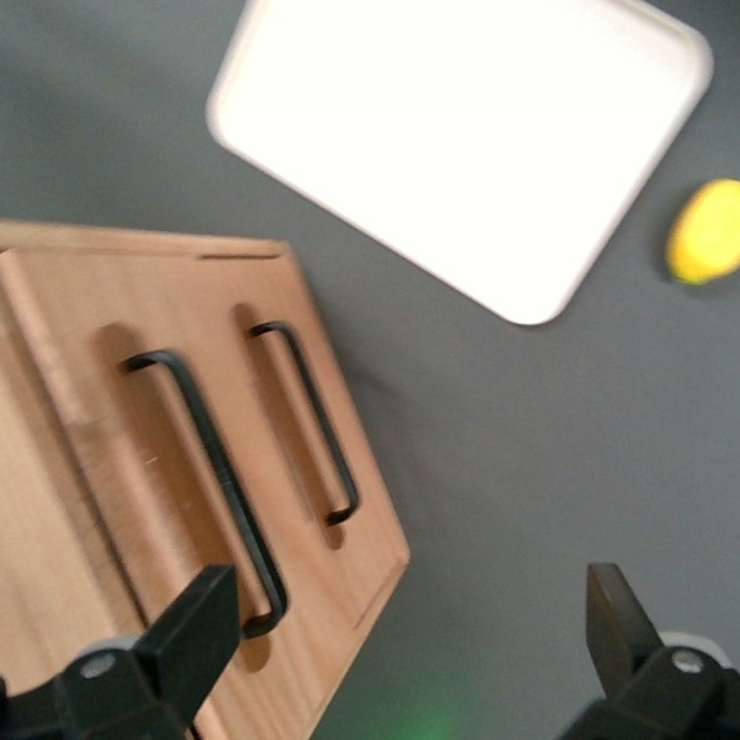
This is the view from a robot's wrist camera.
<question>Is the gripper going to be short of the black handle at <259, 625> even after moving 30 cm in the direction it points? True or false?</question>
<answer>False</answer>
<question>How far away along the pointing direction is the yellow lemon at <719, 230> from the gripper fingertips?</question>
<answer>31.7 cm</answer>
<question>From the wrist cam's point of view, where is the yellow lemon at <719, 230> relative to the gripper's aim, horizontally and vertically?</question>
<answer>Right: 21.9 cm, up: 12.1 cm</answer>
<question>For the fingers to point straight at the black handle at <259, 625>, how much horizontal and vertical travel is needed?</question>
<answer>Left: 9.3 cm, down: 11.0 cm</answer>
